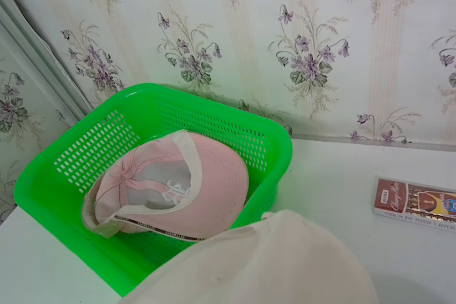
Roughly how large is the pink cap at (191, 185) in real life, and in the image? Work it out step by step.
Physical size ~ 25.4 cm
Endpoints: (95, 181), (248, 188)
Size in the image = sqrt((248 - 95)**2 + (188 - 181)**2) = 153 px
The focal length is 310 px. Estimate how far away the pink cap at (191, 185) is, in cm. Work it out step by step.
Depth = focal length * physical size / size in the image = 310 * 25.4 / 153 = 51.5 cm
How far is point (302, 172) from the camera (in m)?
0.493
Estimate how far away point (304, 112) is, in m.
0.544
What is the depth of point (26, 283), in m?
0.453
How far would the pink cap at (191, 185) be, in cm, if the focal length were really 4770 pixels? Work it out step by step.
Depth = focal length * physical size / size in the image = 4770 * 25.4 / 153 = 791.9 cm
